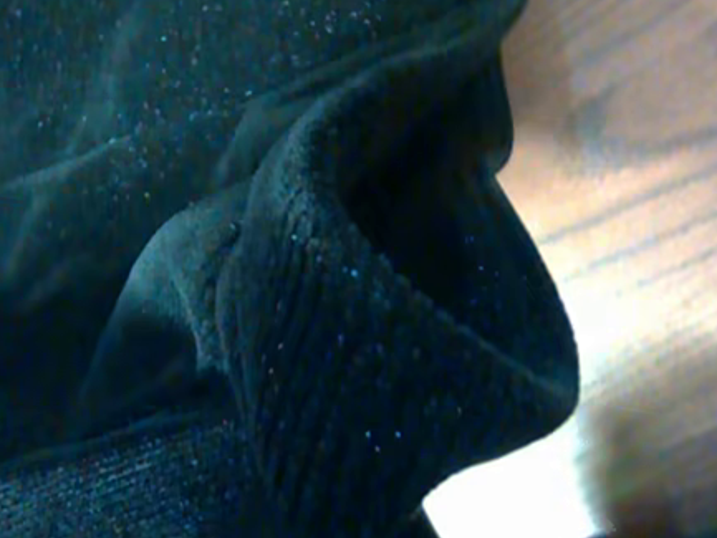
From where the picture was taken, the point at (674, 158) is about 25.6 centimetres away.
In the real scene, the point at (694, 116) and the point at (588, 298) are separated by 9.6 centimetres, point to point.
Relative to the camera, the point at (22, 287) sits at a depth of 37.5 centimetres.
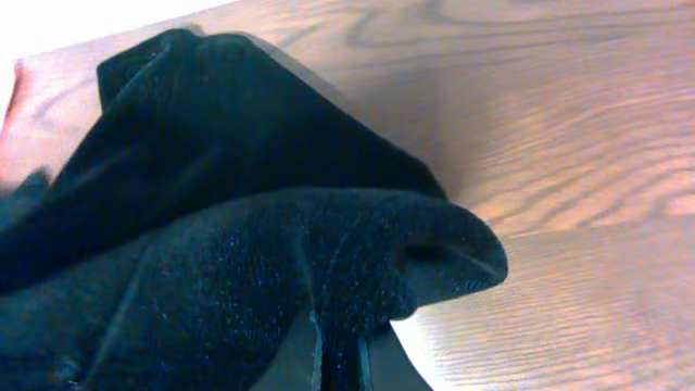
From where the picture was taken, the point at (72, 46) is about 48.7 centimetres away.
In the real scene, the point at (553, 192) and the point at (683, 184) are separated by 12.1 centimetres, point to point.
Relative to the camera, the point at (401, 327) sits at a depth of 37.6 centimetres.
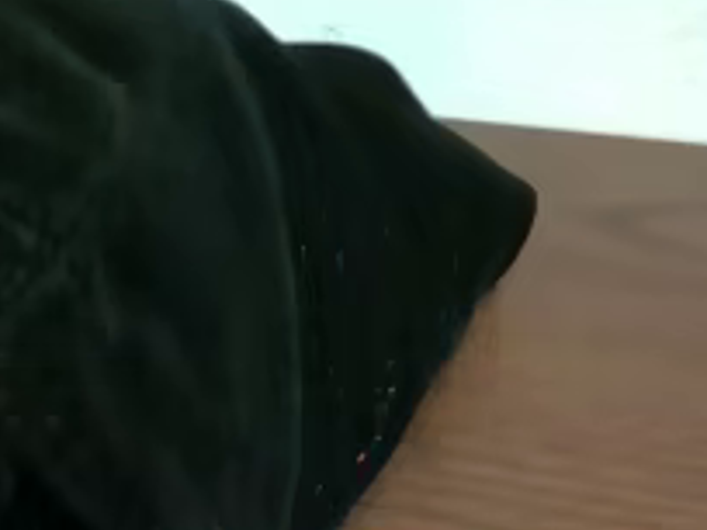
From where the picture was taken, the point at (667, 500) is about 38.3 centimetres away.
In the real scene, the point at (497, 285) and the point at (414, 400) are separated by 10.8 centimetres, point to point.
Relative to the camera, the point at (497, 285) sits at a depth of 48.3 centimetres.
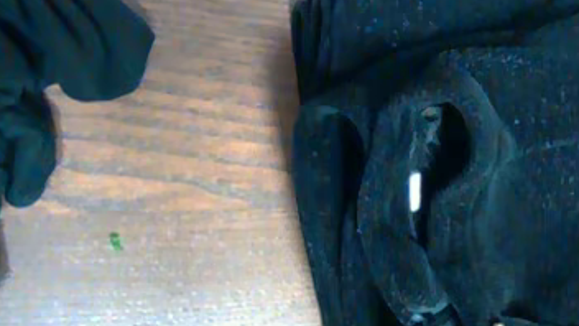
From where the picture was taken, the point at (555, 56) is about 30.4 centimetres away.
In the real scene, the point at (300, 58) and the point at (94, 176) are separated by 12.9 centimetres, point to point.
Relative to the camera, the point at (97, 175) sits at a depth of 29.0 centimetres.
